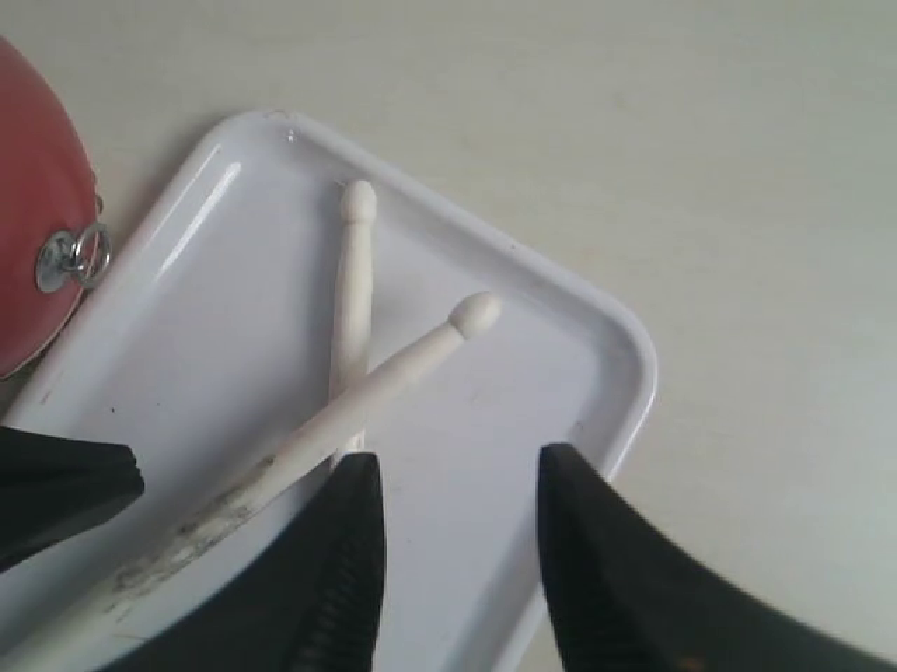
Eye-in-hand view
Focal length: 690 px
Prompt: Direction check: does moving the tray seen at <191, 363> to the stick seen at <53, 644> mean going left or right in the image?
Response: Left.

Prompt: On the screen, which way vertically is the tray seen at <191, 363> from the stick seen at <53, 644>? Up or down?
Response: Up.

